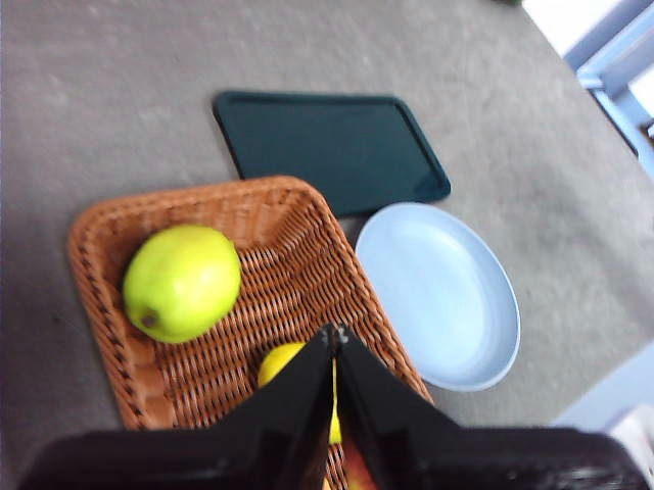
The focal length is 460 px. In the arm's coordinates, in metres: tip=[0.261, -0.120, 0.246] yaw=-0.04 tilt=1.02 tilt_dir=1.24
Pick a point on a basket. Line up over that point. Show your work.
Basket: at (305, 281)
Spot straight below the gripper: (186, 469)
Error right in the picture ≈ 0.072 m
Error up in the picture ≈ 0.149 m
Picture right, in the arm's axes = (cos(yaw), sin(yaw)) = (cos(-0.04), sin(-0.04)) = (0.999, -0.040)
Picture up, in the arm's axes = (-sin(yaw), cos(yaw)) = (0.040, 0.999)
Move = error right * picture right + error up * picture up = 0.072 * (0.999, -0.040) + 0.149 * (0.040, 0.999) = (0.078, 0.146) m
Target = tip + move = (0.261, -0.120) + (0.078, 0.146) = (0.339, 0.026) m
Length of the move = sqrt(0.078^2 + 0.146^2) = 0.166 m
Already lined up (within 0.02 m)? 0.166 >= 0.02, so no
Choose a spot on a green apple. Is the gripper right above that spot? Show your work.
Green apple: at (182, 278)
Spot straight below the gripper: (186, 469)
Error right in the picture ≈ -0.033 m
Error up in the picture ≈ 0.093 m
Picture right, in the arm's axes = (cos(yaw), sin(yaw)) = (cos(-0.04), sin(-0.04)) = (0.999, -0.040)
Picture up, in the arm's axes = (-sin(yaw), cos(yaw)) = (0.040, 0.999)
Move = error right * picture right + error up * picture up = -0.033 * (0.999, -0.040) + 0.093 * (0.040, 0.999) = (-0.029, 0.094) m
Target = tip + move = (0.261, -0.120) + (-0.029, 0.094) = (0.232, -0.026) m
Length of the move = sqrt((-0.029)^2 + 0.094^2) = 0.098 m
Lined up (within 0.02 m)? 0.098 >= 0.02, so no
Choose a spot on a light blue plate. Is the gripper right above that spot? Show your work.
Light blue plate: at (444, 290)
Spot straight below the gripper: (186, 469)
Error right in the picture ≈ 0.242 m
Error up in the picture ≈ 0.189 m
Picture right, in the arm's axes = (cos(yaw), sin(yaw)) = (cos(-0.04), sin(-0.04)) = (0.999, -0.040)
Picture up, in the arm's axes = (-sin(yaw), cos(yaw)) = (0.040, 0.999)
Move = error right * picture right + error up * picture up = 0.242 * (0.999, -0.040) + 0.189 * (0.040, 0.999) = (0.249, 0.179) m
Target = tip + move = (0.261, -0.120) + (0.249, 0.179) = (0.510, 0.059) m
Length of the move = sqrt(0.249^2 + 0.179^2) = 0.307 m
Lined up (within 0.02 m)? 0.307 >= 0.02, so no
